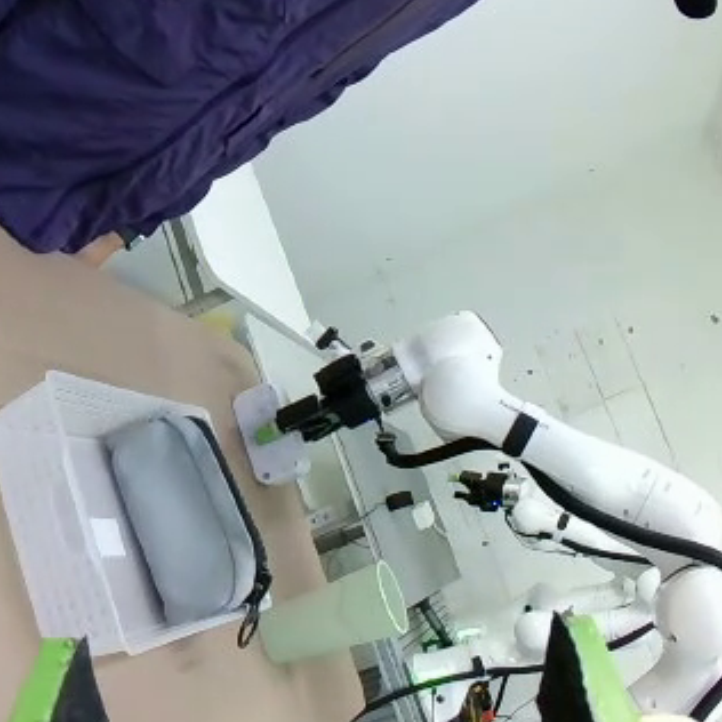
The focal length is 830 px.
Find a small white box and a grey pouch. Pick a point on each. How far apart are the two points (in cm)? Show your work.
Small white box: at (83, 565), depth ≈ 55.5 cm
Grey pouch: at (195, 528), depth ≈ 69.7 cm
Offset across the image ≈ 6.7 cm
Depth offset = 69.7 - 55.5 = 14.2 cm
Distance = sqrt(offset across the image^2 + depth offset^2) = sqrt(6.7^2 + 14.2^2) = 15.7 cm
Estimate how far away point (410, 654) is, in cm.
204.1
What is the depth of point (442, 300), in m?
3.570
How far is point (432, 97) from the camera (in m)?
2.689
